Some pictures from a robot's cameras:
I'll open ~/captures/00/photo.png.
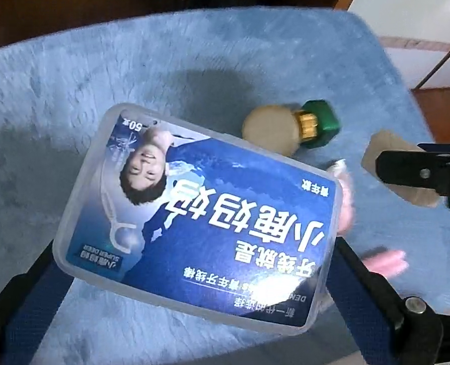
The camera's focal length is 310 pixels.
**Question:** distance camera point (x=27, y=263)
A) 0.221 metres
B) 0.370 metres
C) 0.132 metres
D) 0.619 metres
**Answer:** A

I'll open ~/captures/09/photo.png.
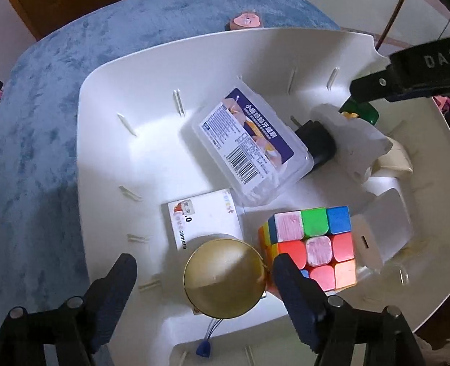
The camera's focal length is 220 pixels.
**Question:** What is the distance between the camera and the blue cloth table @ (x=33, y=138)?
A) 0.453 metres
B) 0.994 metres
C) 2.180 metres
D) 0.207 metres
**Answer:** D

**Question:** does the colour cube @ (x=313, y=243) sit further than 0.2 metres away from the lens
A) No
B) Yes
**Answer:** A

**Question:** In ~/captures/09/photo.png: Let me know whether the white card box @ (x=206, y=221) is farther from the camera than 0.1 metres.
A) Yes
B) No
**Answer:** A

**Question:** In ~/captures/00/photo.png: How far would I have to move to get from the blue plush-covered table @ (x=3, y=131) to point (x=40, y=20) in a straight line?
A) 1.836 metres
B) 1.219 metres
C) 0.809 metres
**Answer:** B

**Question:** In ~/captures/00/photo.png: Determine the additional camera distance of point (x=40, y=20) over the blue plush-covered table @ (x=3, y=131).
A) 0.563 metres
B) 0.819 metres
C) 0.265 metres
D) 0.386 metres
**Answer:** B

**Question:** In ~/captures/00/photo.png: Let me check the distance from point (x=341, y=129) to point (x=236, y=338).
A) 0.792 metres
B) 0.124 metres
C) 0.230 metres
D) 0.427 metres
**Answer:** C

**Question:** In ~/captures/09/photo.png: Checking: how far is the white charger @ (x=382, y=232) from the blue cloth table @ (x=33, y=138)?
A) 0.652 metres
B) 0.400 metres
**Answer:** B

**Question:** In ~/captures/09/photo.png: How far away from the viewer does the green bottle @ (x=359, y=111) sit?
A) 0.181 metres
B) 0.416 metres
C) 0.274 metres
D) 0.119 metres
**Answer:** A

